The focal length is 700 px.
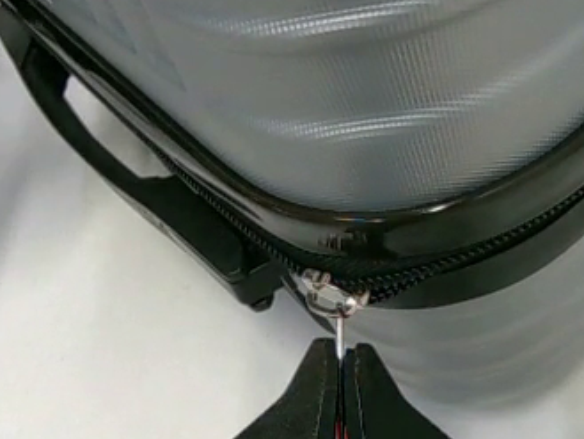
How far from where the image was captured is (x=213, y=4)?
0.109 m

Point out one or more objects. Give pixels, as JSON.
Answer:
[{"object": "handle", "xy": [102, 167]}]

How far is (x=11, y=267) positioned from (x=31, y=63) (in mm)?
158

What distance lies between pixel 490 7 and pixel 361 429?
0.209 feet

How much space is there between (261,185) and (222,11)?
0.045 meters

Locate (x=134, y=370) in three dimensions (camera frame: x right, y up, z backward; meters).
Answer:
(-0.066, -0.064, -0.297)

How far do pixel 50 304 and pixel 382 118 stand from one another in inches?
10.41

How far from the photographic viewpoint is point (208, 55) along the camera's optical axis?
122 mm

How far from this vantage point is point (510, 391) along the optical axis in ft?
0.759

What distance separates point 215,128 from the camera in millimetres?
143

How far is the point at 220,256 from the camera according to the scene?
0.200 metres

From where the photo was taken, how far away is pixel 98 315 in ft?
1.060

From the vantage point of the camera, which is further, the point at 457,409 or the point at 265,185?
the point at 457,409

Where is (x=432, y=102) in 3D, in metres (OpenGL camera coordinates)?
(0.022, 0.018, -0.111)

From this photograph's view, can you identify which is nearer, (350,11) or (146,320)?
(350,11)

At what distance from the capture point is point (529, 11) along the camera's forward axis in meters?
0.104

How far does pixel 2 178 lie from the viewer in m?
0.412
